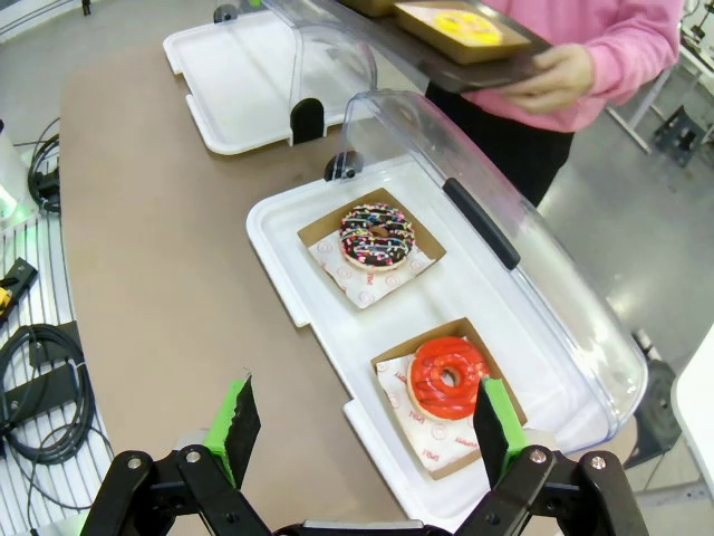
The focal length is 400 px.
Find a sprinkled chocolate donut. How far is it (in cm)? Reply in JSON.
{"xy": [375, 231], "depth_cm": 49.4}
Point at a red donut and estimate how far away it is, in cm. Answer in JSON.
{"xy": [442, 357], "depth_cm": 41.9}
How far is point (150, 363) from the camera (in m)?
0.414
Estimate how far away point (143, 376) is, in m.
0.405
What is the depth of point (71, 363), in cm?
51.3
